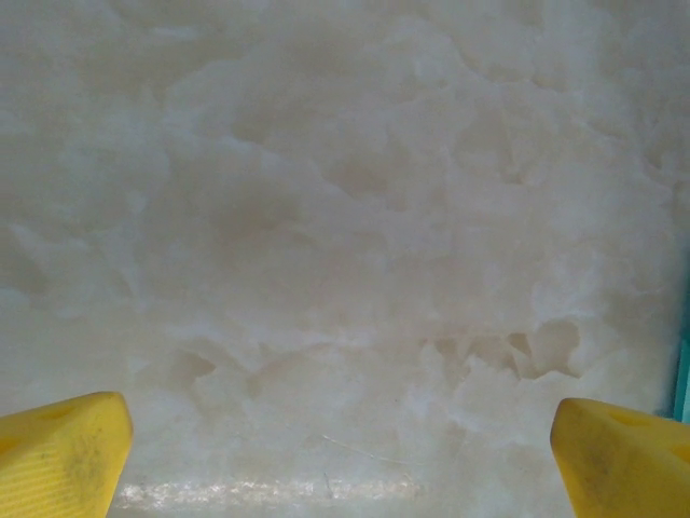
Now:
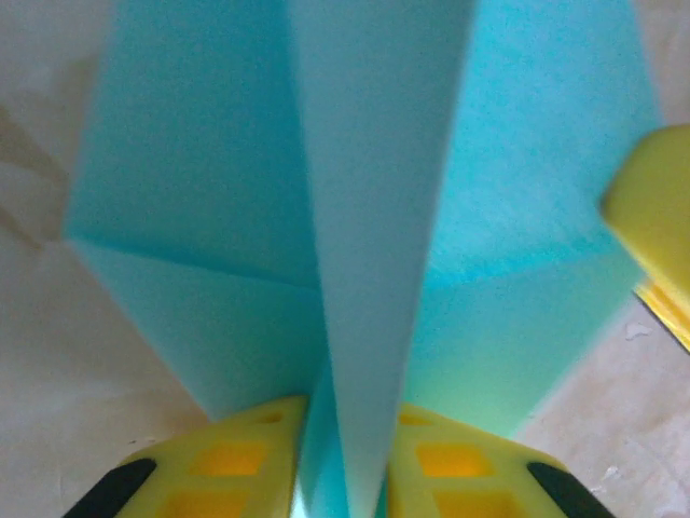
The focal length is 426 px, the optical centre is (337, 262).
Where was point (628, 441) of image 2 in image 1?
out of view
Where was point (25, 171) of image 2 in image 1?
[524, 354]
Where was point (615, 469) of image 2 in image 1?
out of view
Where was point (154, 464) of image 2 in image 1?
on the gripper
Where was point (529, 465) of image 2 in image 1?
on the gripper
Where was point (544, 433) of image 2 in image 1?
out of view
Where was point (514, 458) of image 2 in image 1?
on the gripper
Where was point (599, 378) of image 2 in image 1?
out of view
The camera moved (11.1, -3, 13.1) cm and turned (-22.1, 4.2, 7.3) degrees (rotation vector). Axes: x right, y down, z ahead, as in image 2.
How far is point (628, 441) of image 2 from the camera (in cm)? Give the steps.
Same point in image 1: out of view, so can't triangulate
Estimated depth ≈ 17.2 cm
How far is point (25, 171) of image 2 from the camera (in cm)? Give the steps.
Same point in image 1: (524, 354)
Lens distortion: small
With the camera's turn undone = (524, 354) rotated by (22.1, -4.2, -7.3) degrees = (487, 166)
Parallax in x = 487 - 25 = 462 px
Pixels from centre = 487 - 337 = 150 px
Depth = (focal length · move right - pixels from centre · move ahead) / parallax = (426 · 11.1 - 150 · 13.1) / 462 = (4728.6 - 1965) / 462 = 2763.6 / 462 = 6.0 cm
